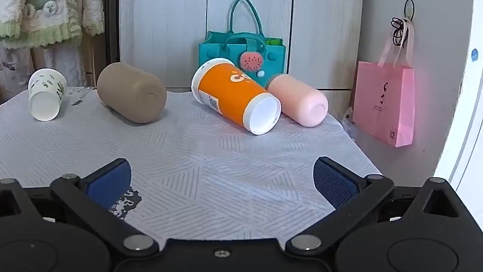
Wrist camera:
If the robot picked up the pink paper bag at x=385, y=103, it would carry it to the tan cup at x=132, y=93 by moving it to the left in the frame.
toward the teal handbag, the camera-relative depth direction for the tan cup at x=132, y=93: farther
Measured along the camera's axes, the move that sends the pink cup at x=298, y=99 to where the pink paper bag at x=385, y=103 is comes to 46.0 centimeters right, 2.2 centimeters down and 45.5 centimeters forward.
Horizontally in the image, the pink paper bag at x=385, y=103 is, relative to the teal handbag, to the right.
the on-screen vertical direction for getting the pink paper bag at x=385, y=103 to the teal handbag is up
